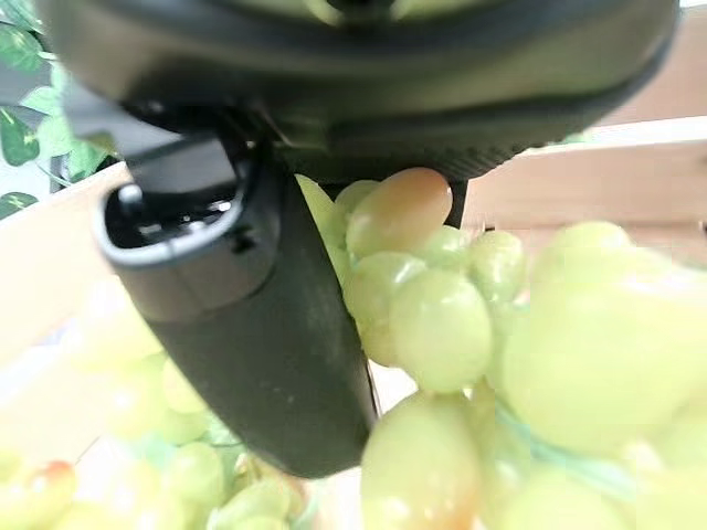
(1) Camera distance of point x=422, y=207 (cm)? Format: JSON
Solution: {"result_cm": 9.1}
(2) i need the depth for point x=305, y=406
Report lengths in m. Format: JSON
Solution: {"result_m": 0.082}
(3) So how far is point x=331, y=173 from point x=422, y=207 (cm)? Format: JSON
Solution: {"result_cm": 2.7}
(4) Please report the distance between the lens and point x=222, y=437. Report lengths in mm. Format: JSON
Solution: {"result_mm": 135}
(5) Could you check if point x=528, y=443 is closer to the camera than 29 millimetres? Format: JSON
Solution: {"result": false}
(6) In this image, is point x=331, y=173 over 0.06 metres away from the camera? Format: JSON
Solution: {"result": true}
